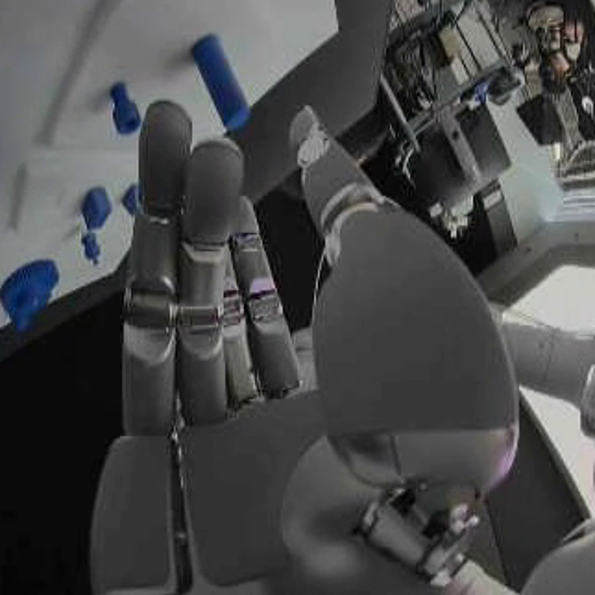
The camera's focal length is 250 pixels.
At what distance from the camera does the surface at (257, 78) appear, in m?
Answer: 0.170 m
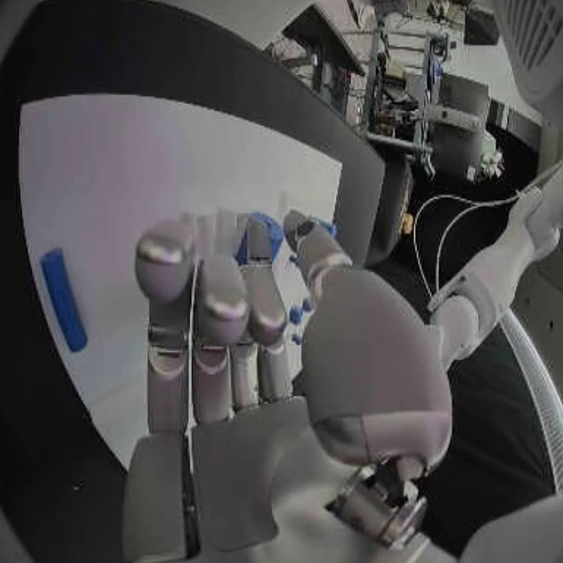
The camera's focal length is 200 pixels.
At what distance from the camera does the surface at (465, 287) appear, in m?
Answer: 0.263 m
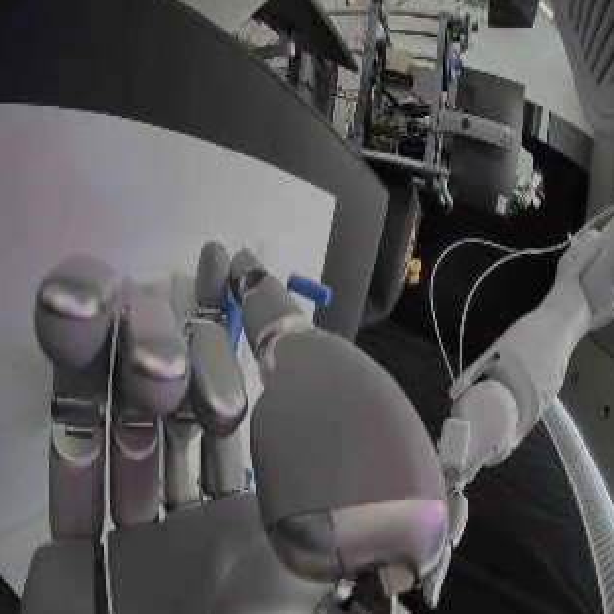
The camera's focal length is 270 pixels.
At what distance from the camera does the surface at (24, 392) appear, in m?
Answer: 0.072 m
